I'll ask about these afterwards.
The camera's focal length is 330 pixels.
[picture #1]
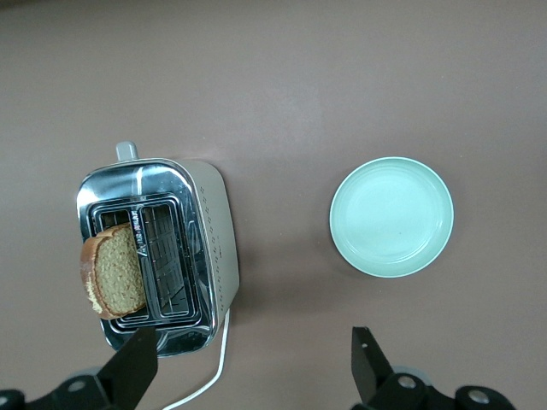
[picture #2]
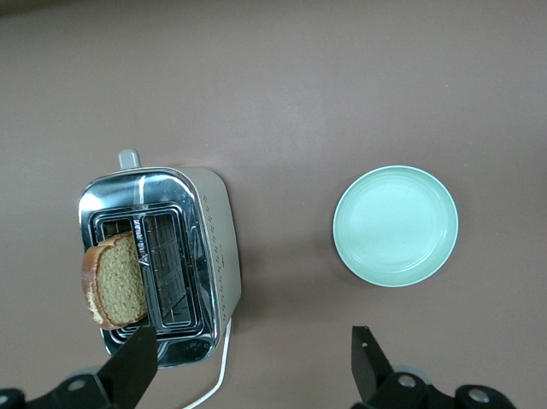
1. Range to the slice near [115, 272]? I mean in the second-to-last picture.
38.6cm
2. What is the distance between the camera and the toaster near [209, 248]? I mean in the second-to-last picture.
41.2cm
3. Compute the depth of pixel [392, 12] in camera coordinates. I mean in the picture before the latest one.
51.7cm
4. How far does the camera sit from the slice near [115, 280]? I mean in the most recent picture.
37.9cm
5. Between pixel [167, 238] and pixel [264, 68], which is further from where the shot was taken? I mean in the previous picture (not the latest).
pixel [264, 68]
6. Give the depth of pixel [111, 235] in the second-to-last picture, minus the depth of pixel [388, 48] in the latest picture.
-13.4cm
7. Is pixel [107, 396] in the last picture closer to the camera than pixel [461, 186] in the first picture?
yes
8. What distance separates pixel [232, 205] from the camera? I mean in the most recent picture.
56.4cm
